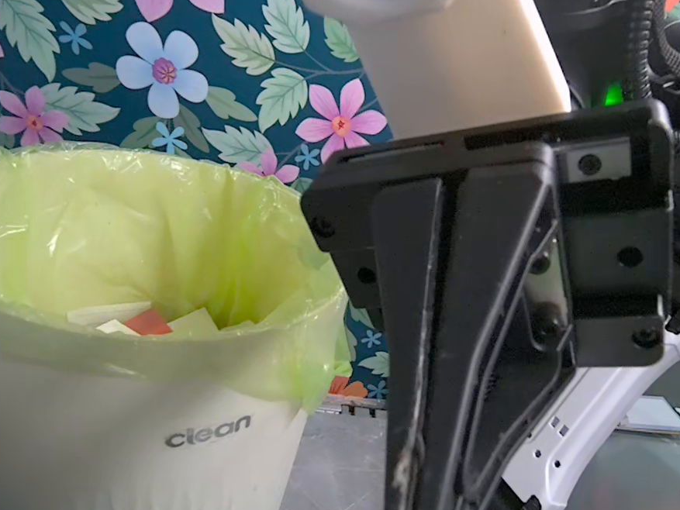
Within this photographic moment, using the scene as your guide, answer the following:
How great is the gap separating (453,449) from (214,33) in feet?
1.90

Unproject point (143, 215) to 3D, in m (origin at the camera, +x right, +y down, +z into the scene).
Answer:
(-0.168, -0.031, 0.516)

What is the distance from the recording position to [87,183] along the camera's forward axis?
48.4cm

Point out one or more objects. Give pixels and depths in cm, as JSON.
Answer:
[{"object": "white bin", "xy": [115, 463], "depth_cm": 33.1}]

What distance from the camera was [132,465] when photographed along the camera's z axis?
1.090 ft

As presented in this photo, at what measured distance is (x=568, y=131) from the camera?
0.13m

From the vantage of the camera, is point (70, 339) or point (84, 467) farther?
point (84, 467)

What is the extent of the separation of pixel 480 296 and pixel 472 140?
5.2cm

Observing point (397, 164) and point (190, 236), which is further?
point (190, 236)

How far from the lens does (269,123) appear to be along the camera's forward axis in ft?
2.08

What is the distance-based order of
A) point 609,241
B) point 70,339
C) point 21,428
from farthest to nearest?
point 21,428, point 70,339, point 609,241

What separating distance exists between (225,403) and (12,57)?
46.9 centimetres

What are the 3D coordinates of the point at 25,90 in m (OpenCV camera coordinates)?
(-0.312, -0.157, 0.629)

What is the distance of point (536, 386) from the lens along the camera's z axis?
13.2 centimetres

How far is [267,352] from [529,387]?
8.31 inches

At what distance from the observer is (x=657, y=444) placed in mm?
764

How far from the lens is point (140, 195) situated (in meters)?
0.51

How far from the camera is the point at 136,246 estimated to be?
0.53 m
